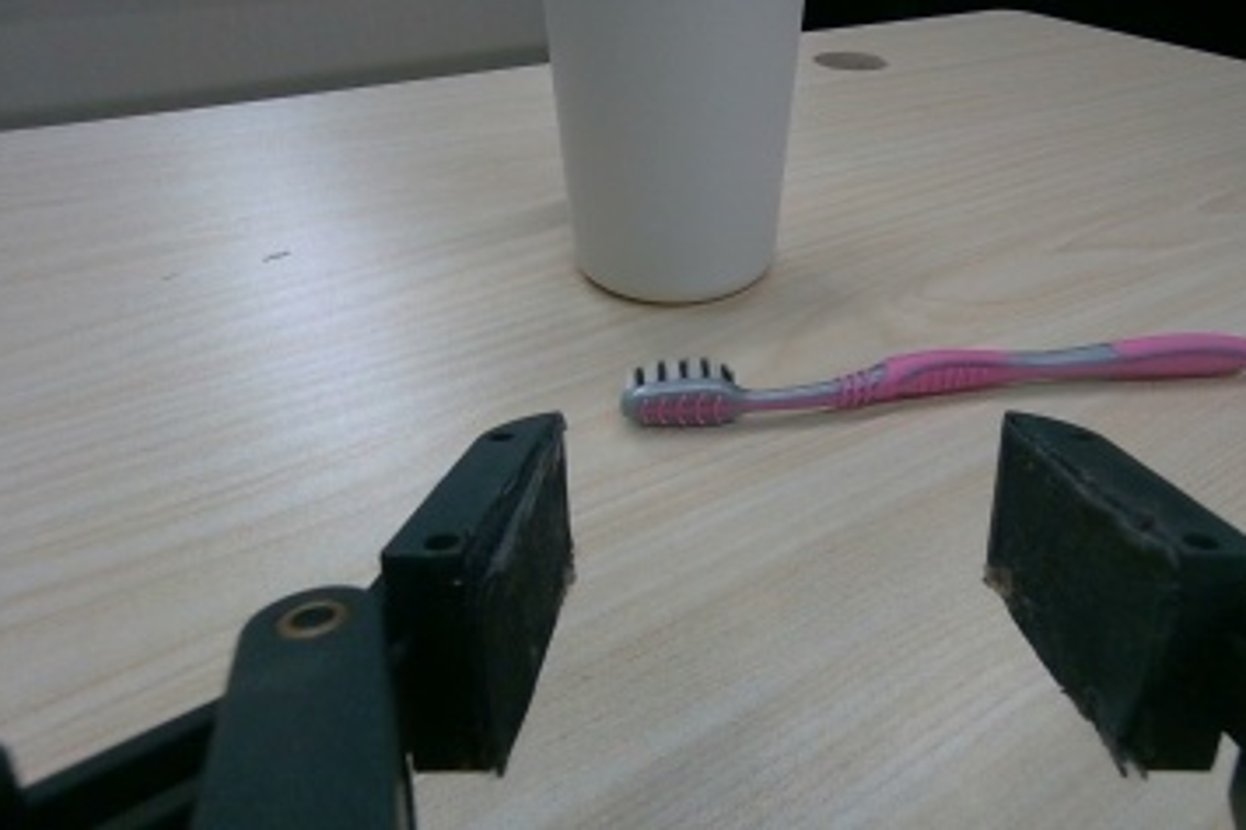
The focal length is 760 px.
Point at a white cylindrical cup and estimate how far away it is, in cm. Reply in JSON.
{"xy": [673, 57], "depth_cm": 19.4}
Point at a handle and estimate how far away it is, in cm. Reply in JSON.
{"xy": [1167, 355], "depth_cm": 21.5}
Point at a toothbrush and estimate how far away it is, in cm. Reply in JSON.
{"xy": [687, 397], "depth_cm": 19.4}
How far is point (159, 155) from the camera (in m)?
0.340
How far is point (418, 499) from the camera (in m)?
0.174
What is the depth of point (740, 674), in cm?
14.1
